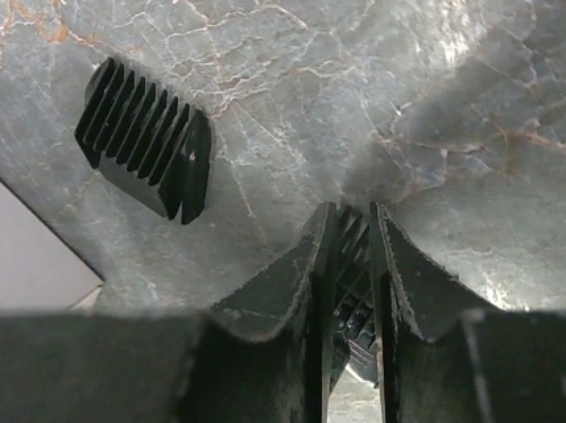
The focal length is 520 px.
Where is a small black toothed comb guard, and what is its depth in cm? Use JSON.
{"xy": [140, 135], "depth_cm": 16.8}
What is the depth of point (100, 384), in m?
0.03
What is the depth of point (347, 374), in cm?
19.5
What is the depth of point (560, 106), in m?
0.12
